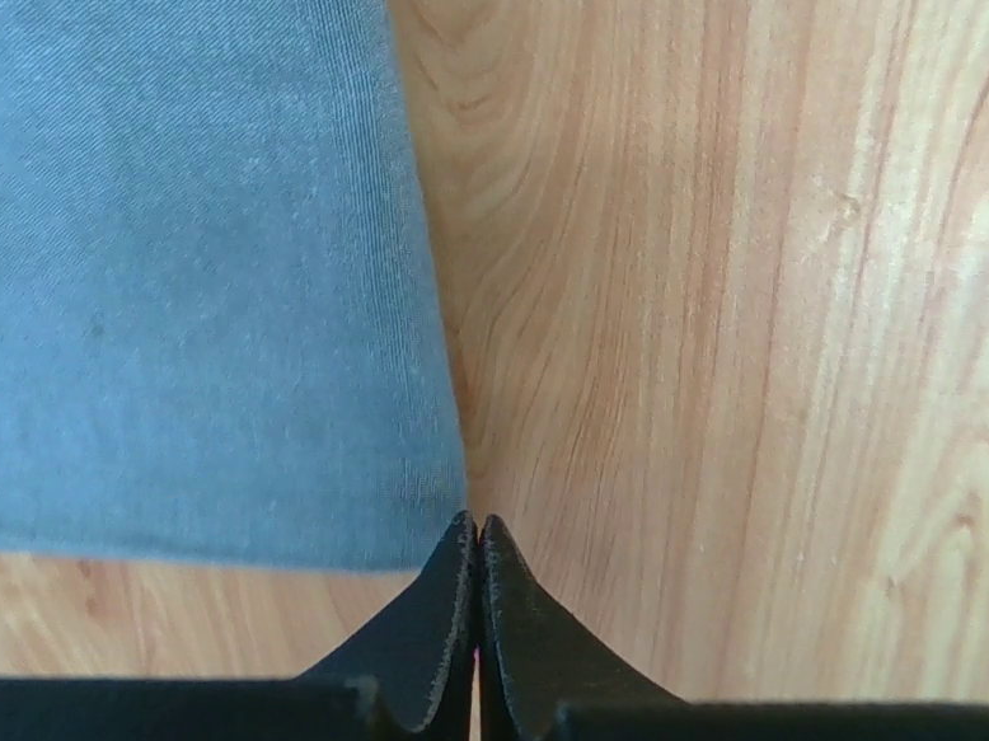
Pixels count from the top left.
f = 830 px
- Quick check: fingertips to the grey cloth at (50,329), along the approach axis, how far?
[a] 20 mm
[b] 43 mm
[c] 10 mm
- b
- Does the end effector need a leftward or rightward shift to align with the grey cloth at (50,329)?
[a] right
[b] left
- b
